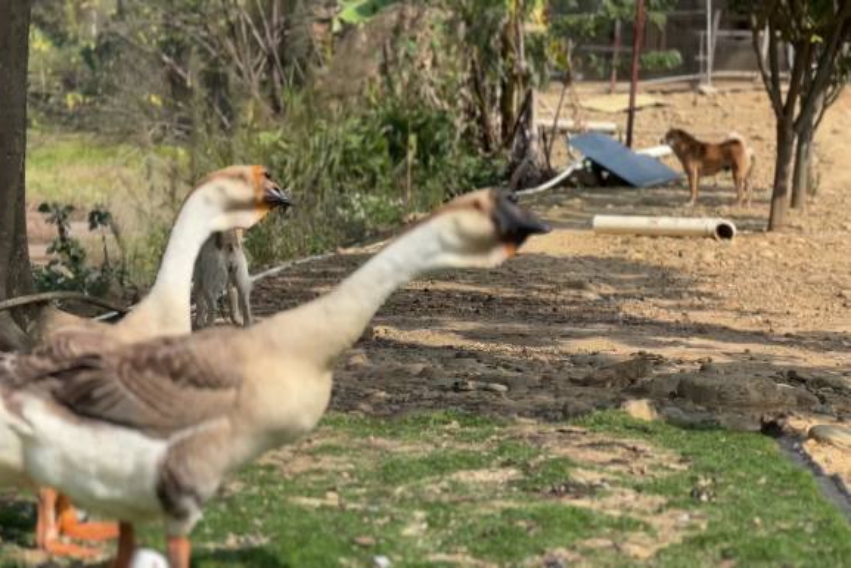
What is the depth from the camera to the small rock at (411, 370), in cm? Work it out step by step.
Opposite edges: (397, 369), (428, 367)
True span parallel to the image plane ≈ 18.4 cm
Apparent span = √((428 - 397)² + (369 - 367)²) = 31 px
Focal length ≈ 1760 px
Distance from the camera = focal length · true span / apparent span = 1760 · 18.4 / 31 = 1044.6 cm
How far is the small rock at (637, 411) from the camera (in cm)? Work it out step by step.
Opposite edges: (619, 406), (658, 413)
True span parallel to the image plane ≈ 20.4 cm
Apparent span = √((658 - 619)² + (413 - 406)²) = 40 px
Distance from the camera = focal length · true span / apparent span = 1760 · 20.4 / 40 = 897.6 cm
